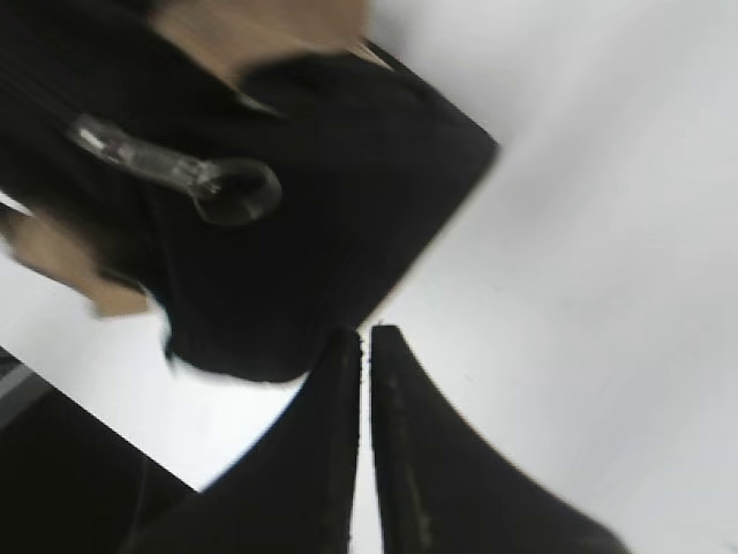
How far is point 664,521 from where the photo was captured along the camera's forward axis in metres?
0.308

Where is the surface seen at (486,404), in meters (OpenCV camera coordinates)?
(0.063, 0.082, 0.315)

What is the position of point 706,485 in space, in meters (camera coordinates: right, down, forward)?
(0.178, 0.122, 0.303)

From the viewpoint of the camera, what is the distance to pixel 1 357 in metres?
0.358

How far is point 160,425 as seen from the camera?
34.2 centimetres

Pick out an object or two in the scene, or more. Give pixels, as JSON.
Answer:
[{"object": "bag", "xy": [322, 242]}]

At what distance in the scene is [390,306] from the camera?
1.043 feet

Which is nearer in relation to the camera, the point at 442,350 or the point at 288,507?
the point at 288,507

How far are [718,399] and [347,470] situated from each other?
0.297 metres

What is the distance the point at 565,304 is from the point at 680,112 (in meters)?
0.113

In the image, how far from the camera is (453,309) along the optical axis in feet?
1.028

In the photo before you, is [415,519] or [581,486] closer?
[415,519]

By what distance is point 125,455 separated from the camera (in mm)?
349

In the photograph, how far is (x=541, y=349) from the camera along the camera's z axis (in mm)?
309

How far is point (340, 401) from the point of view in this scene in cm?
8.8

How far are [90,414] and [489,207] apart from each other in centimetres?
27.2

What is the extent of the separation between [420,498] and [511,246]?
25.5 cm
